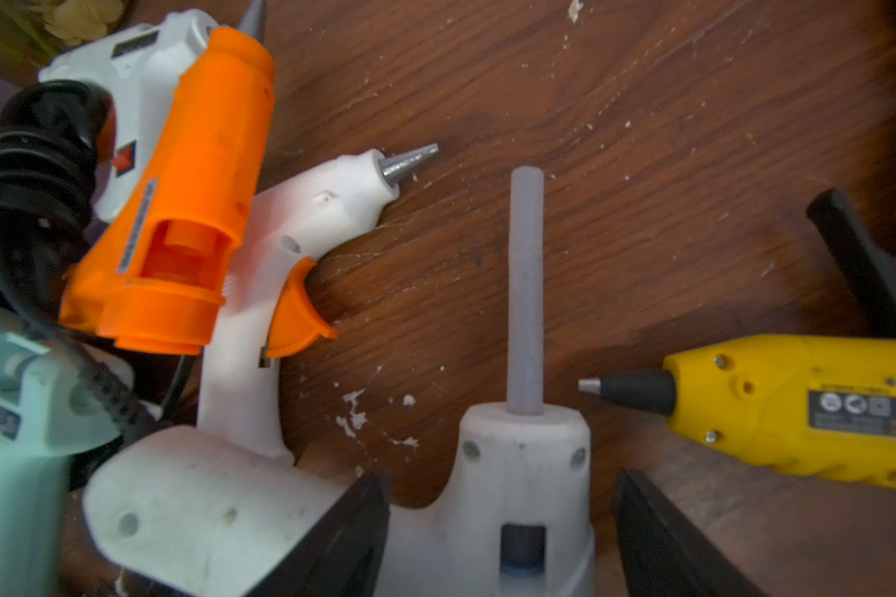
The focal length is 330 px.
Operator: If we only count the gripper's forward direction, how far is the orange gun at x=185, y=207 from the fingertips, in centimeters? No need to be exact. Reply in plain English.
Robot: The along-axis distance from the fingertips to the orange gun at x=185, y=207 works out to 4 cm.
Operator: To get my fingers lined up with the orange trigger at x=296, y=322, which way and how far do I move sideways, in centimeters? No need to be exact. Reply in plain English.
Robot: Laterally, the orange trigger at x=296, y=322 lies away from the gripper tips by 9 cm to the left.
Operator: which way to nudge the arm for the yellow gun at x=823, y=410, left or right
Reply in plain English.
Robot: In the photo, the yellow gun at x=823, y=410 is found to the right of the gripper.
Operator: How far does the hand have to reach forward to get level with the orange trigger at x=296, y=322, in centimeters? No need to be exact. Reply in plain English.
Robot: The orange trigger at x=296, y=322 lies ahead of the gripper tips, along the gripper axis, by 6 cm.
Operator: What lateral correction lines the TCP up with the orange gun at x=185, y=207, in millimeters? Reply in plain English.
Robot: The sideways correction needed to align the end effector with the orange gun at x=185, y=207 is 102 mm to the left.
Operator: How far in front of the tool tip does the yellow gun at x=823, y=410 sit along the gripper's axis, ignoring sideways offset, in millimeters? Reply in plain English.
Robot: Along the tool axis, the yellow gun at x=823, y=410 sits beyond the tool tip by 6 mm.
